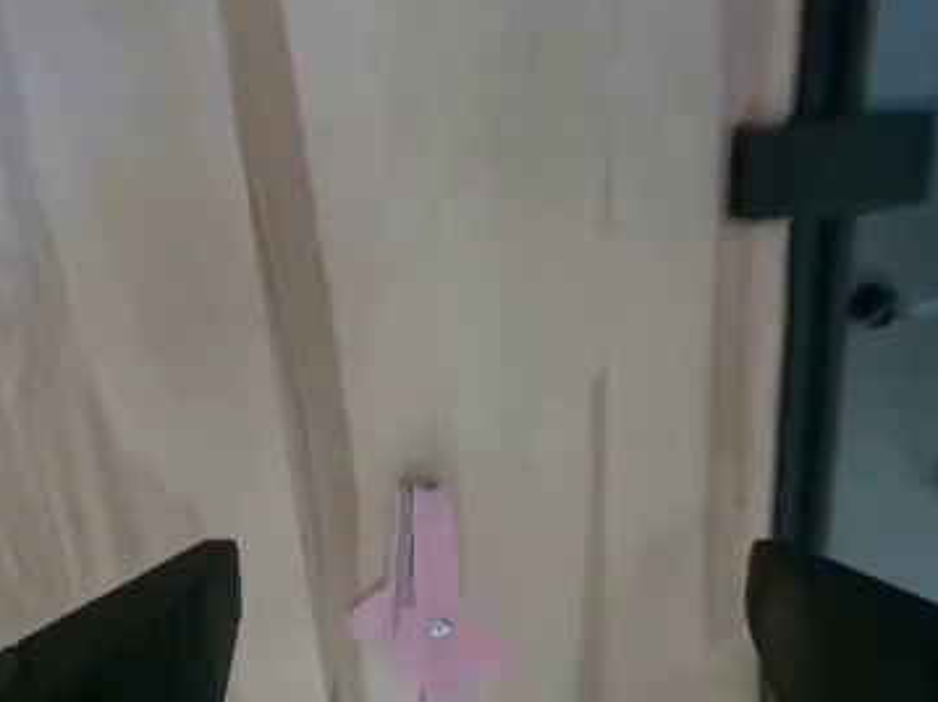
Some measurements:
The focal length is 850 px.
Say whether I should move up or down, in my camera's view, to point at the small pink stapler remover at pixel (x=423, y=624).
down
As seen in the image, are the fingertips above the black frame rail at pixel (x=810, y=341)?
no
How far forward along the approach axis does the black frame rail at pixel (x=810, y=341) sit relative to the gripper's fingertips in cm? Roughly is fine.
14
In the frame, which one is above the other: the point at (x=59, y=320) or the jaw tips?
the point at (x=59, y=320)
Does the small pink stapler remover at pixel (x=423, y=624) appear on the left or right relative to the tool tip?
left
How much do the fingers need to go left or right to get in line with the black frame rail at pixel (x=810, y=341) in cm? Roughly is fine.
right 10
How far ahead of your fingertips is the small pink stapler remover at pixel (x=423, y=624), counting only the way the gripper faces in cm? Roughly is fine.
11
